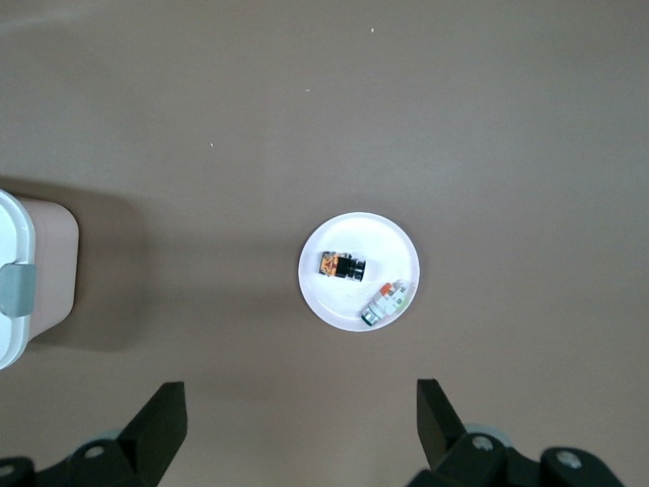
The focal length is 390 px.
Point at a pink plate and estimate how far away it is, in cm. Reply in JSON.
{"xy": [350, 236], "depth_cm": 61.1}
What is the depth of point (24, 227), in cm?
47.0
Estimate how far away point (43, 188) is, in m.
0.613
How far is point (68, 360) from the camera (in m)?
0.643
